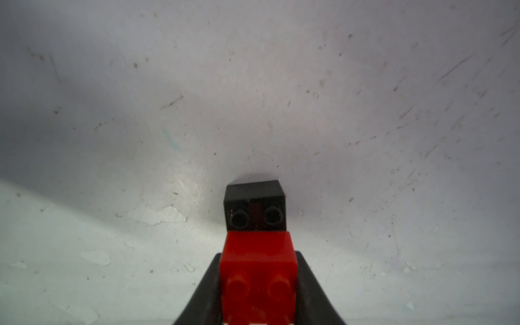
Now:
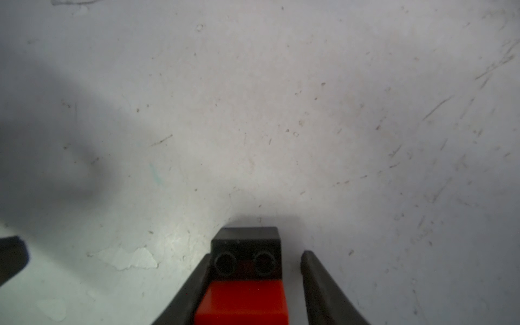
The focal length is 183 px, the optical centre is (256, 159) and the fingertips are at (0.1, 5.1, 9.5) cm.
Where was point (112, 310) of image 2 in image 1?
[152, 254]
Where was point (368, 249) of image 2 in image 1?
[365, 196]
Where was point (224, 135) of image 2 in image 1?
[240, 96]
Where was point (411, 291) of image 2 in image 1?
[390, 223]
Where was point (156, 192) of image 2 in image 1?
[175, 158]
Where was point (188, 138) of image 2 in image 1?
[201, 100]
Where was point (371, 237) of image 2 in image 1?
[369, 187]
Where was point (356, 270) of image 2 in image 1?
[353, 212]
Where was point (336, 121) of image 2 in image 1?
[357, 81]
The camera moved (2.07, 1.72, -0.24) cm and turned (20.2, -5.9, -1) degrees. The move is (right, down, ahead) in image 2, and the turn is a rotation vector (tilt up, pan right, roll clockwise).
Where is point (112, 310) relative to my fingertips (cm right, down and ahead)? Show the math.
Same point in image 1: (152, 254)
Lens distortion: small
Corrected for the turn = (152, 254) rotated by (-20.2, 5.9, 1) degrees = (147, 346)
Parallax in y = 346 - 310 = 36 px
Pixels from centre = 346 - 159 = 187 px
Depth = (focal length * move down - pixels from centre * move ahead) / parallax = (183 * 1.72 - 187 * (-0.24)) / 36 = (314.76 - (-44.88)) / 36 = 359.64 / 36 = 10.0 cm
Right of the camera ~ -7.9 cm
Down from the camera ~ 7.8 cm
From the fingertips = (right, down, depth) - fingertips = (-7.9, 7.8, 10.0) - (0.1, 5.1, 9.5) = (-8.0, 2.7, 0.5) cm
Is that point where the fingertips would close? no
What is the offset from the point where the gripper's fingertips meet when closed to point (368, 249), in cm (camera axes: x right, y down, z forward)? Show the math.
Same point in image 1: (365, 196)
Lens distortion: small
Corrected for the turn = (365, 196) rotated by (-20.2, 5.9, 1) degrees = (412, 281)
Parallax in x = 412 - 368 = 44 px
Pixels from centre = 412 - 256 = 156 px
Depth = (focal length * move right - pixels from centre * move ahead) / parallax = (183 * 2.07 - 156 * (-0.24)) / 44 = (378.81 - (-37.44)) / 44 = 416.25 / 44 = 9.5 cm
Right of the camera ~ 5.8 cm
Down from the camera ~ 4.4 cm
From the fingertips = (right, down, depth) - fingertips = (5.8, 4.4, 9.5) - (0.1, 5.1, 9.5) = (5.7, -0.7, 0.0) cm
Is that point where the fingertips would close? no
